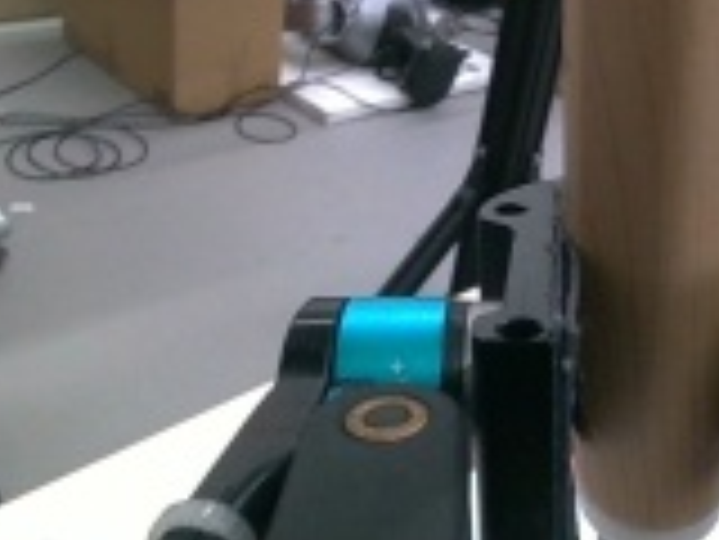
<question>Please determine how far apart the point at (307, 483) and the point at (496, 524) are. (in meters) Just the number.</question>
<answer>0.02</answer>
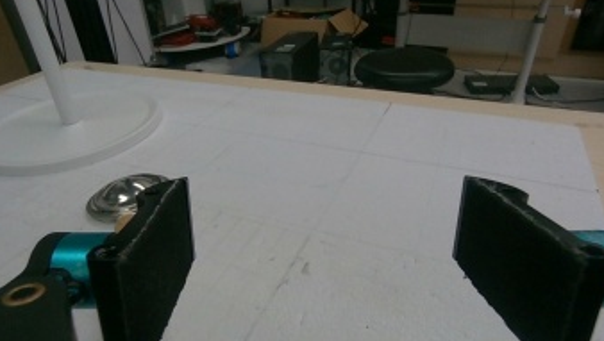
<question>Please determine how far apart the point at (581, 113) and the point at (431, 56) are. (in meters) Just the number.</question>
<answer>0.93</answer>
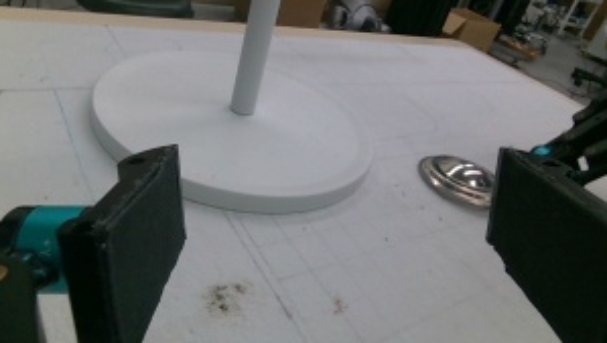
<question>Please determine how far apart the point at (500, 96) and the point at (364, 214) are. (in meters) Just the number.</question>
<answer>0.39</answer>
